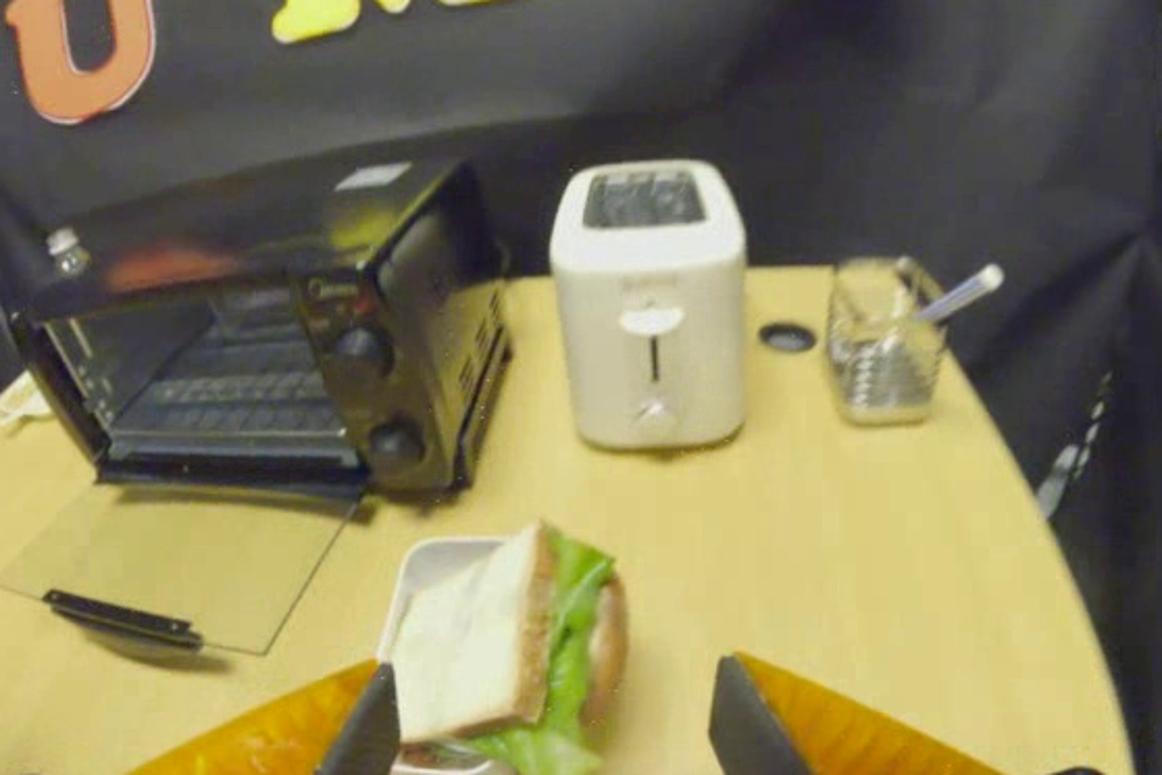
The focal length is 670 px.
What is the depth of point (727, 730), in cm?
12.5
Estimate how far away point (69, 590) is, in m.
0.41
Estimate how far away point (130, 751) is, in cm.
29.0
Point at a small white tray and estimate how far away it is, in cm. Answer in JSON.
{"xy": [444, 555], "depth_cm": 36.1}
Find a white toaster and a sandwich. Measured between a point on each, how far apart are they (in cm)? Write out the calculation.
White toaster: at (648, 232), depth ≈ 40.4 cm
Sandwich: at (554, 638), depth ≈ 23.2 cm
Gap in the image plane ≈ 23.2 cm
Depth gap = 40.4 − 23.2 = 17.2 cm
Total distance = √(gap in the image plane² + depth gap²) = √(23.2² + 17.2²) = 28.9 cm
